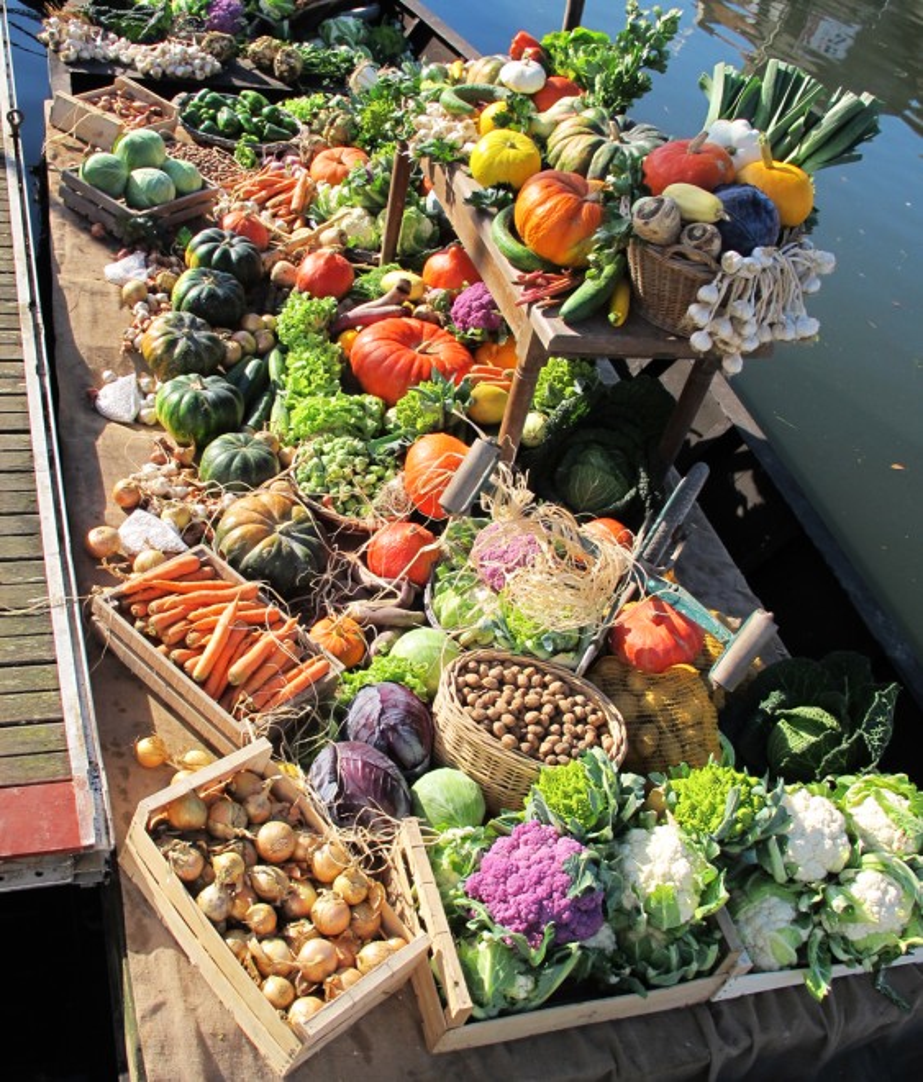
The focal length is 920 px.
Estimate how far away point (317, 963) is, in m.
2.605
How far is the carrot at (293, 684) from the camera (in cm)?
341.8
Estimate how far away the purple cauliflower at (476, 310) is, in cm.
512.1
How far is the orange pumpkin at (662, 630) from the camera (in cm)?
347.3
